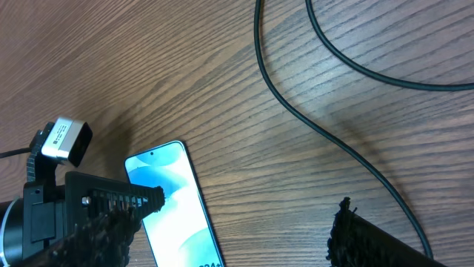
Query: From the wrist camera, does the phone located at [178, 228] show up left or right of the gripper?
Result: left
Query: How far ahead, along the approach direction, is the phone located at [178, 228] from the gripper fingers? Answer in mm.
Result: 134
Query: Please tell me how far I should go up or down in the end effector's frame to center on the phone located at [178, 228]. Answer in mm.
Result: 145 down
